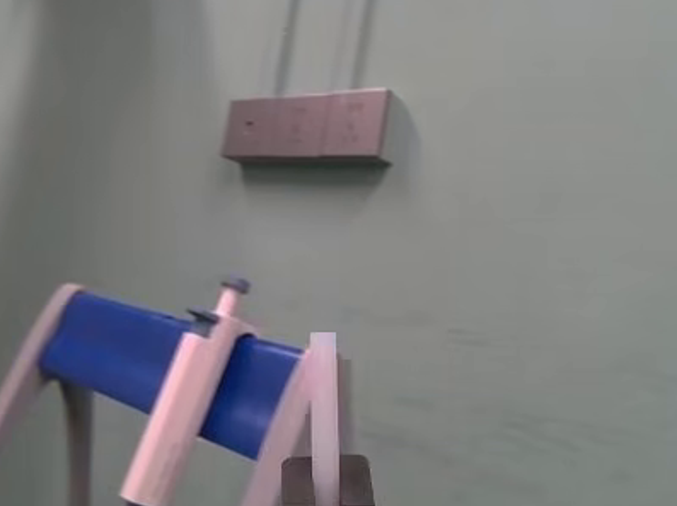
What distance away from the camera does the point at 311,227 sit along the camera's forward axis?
2.884 ft

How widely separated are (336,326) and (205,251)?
0.846 feet

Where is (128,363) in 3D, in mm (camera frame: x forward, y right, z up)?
(469, -149, -79)

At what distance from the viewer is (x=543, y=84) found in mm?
743

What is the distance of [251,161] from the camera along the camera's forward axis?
93.2 cm

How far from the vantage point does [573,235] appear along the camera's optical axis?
700mm

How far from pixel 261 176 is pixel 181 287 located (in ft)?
0.69

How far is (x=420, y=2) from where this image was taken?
2.771 feet

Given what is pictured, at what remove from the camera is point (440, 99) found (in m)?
0.81

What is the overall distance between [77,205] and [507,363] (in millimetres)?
816

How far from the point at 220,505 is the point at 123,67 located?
2.494ft

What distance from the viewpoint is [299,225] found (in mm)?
890

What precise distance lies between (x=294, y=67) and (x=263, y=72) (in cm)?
5.6

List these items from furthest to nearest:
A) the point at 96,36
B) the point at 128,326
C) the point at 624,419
the point at 96,36 → the point at 624,419 → the point at 128,326

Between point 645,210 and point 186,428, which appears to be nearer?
point 186,428

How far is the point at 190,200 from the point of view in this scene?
1.01 m

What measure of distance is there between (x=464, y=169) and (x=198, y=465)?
1.736ft

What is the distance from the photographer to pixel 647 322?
0.65m

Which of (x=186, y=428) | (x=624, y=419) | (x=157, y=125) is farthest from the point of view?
(x=157, y=125)

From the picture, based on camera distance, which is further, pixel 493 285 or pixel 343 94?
pixel 343 94

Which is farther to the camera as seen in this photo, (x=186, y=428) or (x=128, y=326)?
(x=128, y=326)

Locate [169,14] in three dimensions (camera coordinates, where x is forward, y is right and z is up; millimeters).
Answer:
(1119, -289, 410)

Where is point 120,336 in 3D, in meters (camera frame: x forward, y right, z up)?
(0.486, -0.161, -0.062)
